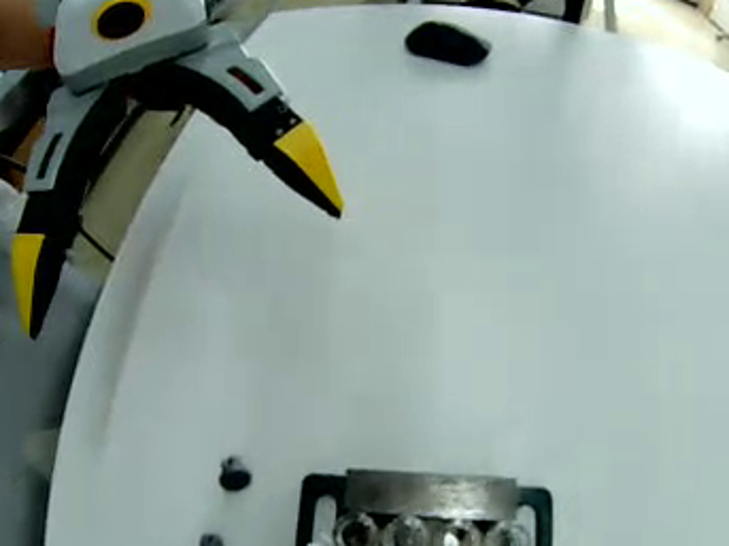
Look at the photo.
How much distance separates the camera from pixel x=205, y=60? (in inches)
Close to 8 inches.
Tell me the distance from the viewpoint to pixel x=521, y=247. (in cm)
I'd estimate 31 centimetres.
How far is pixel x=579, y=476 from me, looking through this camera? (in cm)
I'd estimate 21 centimetres.
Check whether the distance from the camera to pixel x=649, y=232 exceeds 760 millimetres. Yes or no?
No
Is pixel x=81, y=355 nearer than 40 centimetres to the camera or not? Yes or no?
Yes
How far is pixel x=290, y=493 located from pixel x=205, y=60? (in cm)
My estimate is 23 centimetres.
